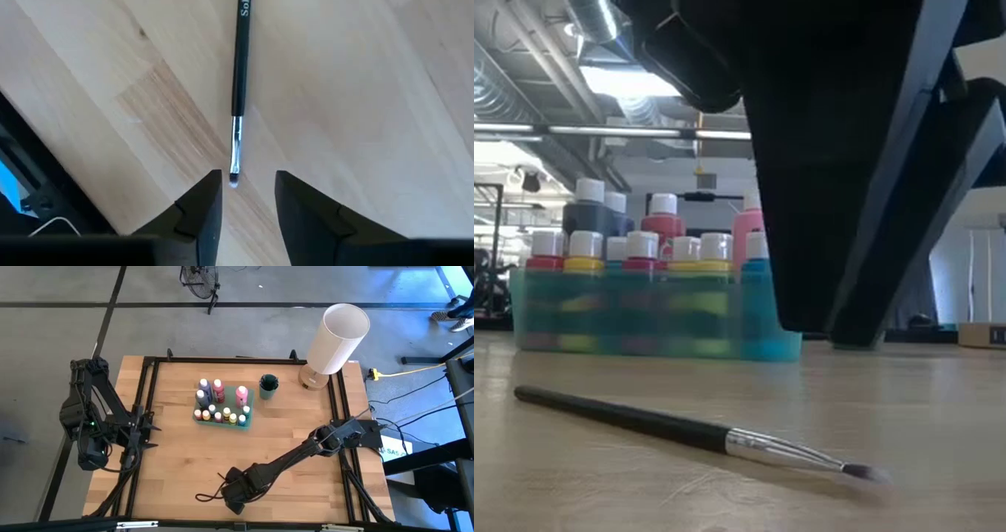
**Question:** Tell me the distance from the viewpoint to the brush near (240, 81). Use cm. Number only.
**Answer:** 12.5

**Question:** In this photo, does the spot at pixel (277, 233) lie less than 10 centimeters from the point the shot was taken from? Answer yes or no.
**Answer:** No.

**Question:** Please tell me the depth of the spot at pixel (369, 30) as seen from the camera. Use cm. Number only.
**Answer:** 11.5

